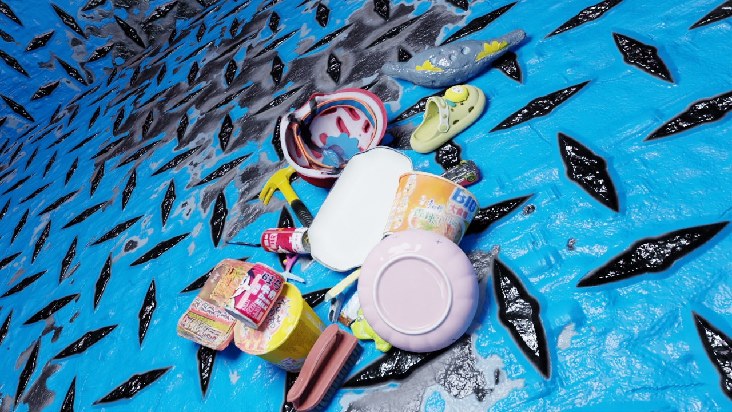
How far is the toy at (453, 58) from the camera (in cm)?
121.1
